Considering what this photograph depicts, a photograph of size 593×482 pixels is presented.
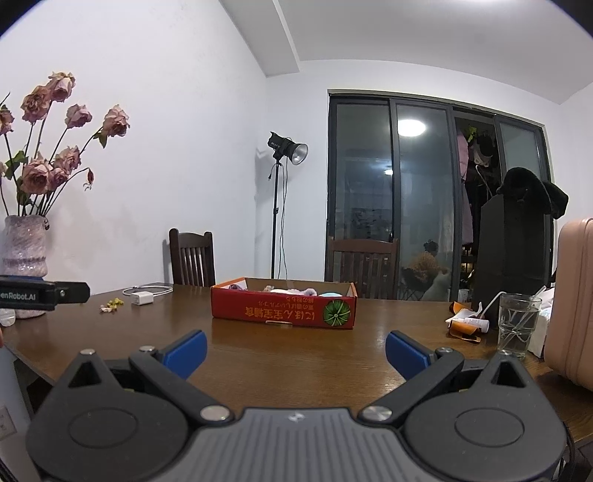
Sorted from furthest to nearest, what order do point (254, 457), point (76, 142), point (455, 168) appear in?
point (455, 168) → point (76, 142) → point (254, 457)

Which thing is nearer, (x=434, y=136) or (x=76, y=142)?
(x=76, y=142)

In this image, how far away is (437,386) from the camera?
0.068m

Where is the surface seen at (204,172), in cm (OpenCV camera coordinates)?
(-52.5, -53.7, 142.6)

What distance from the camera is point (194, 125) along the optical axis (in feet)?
4.104

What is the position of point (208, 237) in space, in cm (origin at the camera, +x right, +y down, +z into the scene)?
(-49.5, -17.1, 147.8)

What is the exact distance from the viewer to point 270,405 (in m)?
0.276

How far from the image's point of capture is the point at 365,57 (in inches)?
77.81

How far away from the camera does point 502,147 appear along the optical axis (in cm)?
190.9

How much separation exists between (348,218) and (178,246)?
1568 mm

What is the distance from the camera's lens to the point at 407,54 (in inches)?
71.36

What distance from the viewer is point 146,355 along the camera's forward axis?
0.268 ft

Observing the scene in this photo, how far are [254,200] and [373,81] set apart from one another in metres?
1.566

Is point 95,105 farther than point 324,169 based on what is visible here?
No

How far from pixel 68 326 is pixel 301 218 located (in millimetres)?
1973

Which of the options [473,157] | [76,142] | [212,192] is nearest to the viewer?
[76,142]

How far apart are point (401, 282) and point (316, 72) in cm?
211.8

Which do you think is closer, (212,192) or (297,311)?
(297,311)

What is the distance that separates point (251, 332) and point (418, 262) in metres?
2.070

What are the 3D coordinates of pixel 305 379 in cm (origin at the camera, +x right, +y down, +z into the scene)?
(1.0, 14.6, 34.3)

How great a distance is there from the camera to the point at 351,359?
40.8cm

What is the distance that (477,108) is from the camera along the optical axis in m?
1.867

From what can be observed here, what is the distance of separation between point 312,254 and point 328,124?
45.17 inches
